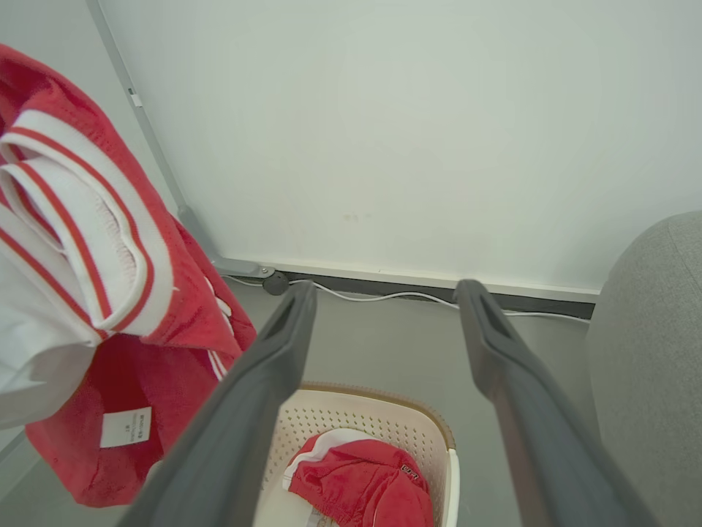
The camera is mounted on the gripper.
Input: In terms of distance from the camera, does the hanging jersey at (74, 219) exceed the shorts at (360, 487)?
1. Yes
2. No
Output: 2
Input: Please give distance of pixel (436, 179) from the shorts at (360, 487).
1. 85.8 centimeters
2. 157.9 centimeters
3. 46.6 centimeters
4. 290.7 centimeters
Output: 3
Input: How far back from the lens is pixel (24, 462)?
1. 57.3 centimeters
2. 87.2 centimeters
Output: 1
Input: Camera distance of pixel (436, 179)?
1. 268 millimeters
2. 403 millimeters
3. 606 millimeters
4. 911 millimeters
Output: 3
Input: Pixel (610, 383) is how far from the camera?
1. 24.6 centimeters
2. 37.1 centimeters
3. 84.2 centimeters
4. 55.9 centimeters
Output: 2
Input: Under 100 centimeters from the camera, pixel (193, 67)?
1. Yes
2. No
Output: 1
